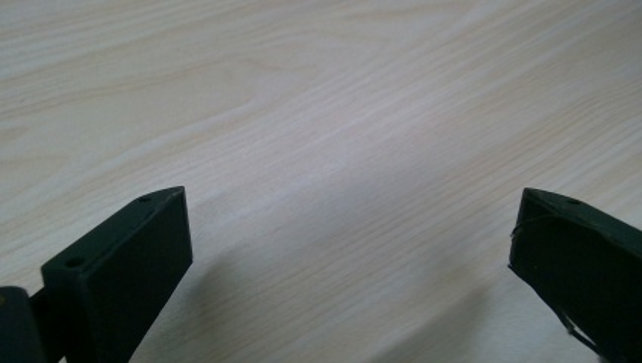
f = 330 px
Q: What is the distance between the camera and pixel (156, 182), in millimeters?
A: 123
